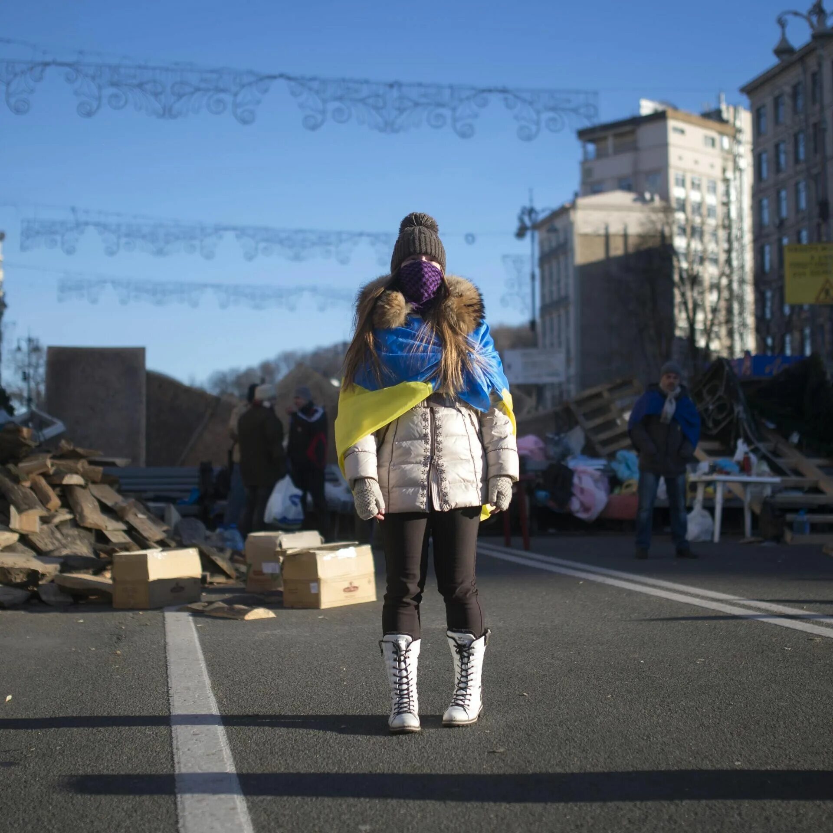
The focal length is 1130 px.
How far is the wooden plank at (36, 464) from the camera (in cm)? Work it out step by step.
Edge pixels: (16, 468), (52, 462)
Physical size ~ 35.7 cm
Size in the image = sqrt((52 - 16)**2 + (468 - 462)**2) = 36 px
Distance from the camera = focal length * physical size / size in the image = 1130 * 35.7 / 36 = 1120.6 cm
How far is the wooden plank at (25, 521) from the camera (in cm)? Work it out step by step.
Edge pixels: (9, 523), (41, 523)
Physical size ~ 29.1 cm
Size in the image = 41 - 9 = 32 px
Distance from the camera = focal length * physical size / size in the image = 1130 * 29.1 / 32 = 1027.6 cm
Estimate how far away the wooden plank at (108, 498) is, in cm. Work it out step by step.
Edge pixels: (88, 485), (116, 508)
Physical size ~ 38.3 cm
Size in the image = sqrt((116 - 88)**2 + (508 - 485)**2) = 36 px
Distance from the camera = focal length * physical size / size in the image = 1130 * 38.3 / 36 = 1202.2 cm
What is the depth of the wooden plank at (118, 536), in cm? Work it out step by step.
Edge pixels: (102, 531), (133, 542)
Physical size ~ 31.5 cm
Size in the image = sqrt((133 - 102)**2 + (542 - 531)**2) = 33 px
Distance from the camera = focal length * physical size / size in the image = 1130 * 31.5 / 33 = 1078.6 cm
